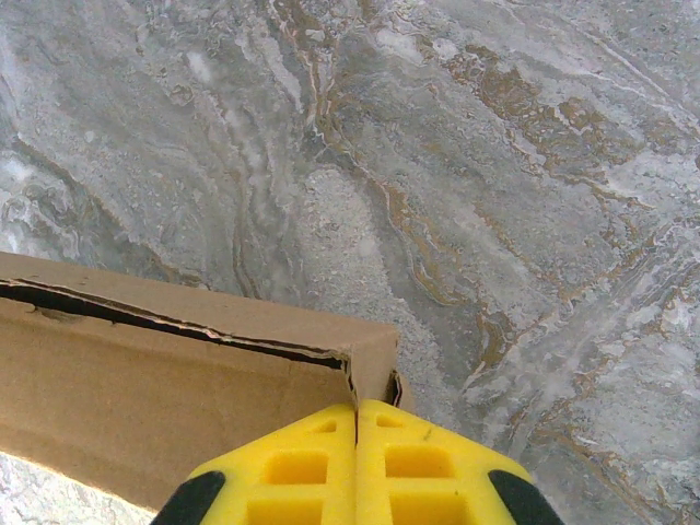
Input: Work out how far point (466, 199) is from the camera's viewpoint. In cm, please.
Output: Point (466, 199) has a depth from the camera of 25.6 centimeters.
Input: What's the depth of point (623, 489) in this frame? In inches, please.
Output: In this image, the depth of point (623, 489) is roughly 8.4 inches.
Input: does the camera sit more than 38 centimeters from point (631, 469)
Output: no
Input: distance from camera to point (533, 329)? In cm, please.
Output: From the viewpoint of this photo, point (533, 329) is 23.6 centimeters away.
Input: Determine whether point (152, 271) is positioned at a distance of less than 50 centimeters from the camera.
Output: yes
